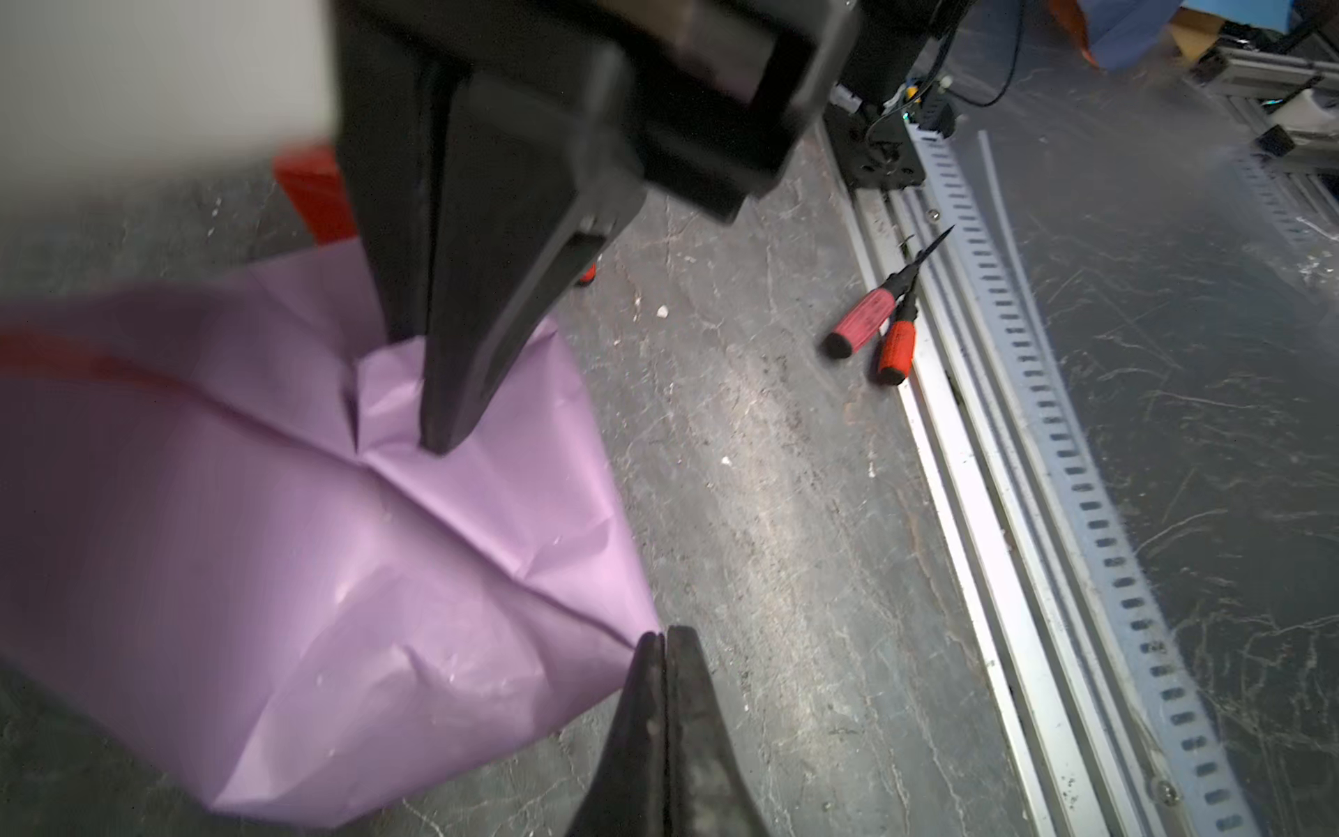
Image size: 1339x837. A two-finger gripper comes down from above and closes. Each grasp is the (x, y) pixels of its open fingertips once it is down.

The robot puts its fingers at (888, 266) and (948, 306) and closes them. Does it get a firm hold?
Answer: No

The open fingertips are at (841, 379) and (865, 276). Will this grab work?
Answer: Yes

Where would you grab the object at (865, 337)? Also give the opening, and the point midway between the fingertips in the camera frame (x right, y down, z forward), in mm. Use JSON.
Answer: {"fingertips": [[868, 275], [931, 311]], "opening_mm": 51, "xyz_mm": [166, -70, 337]}

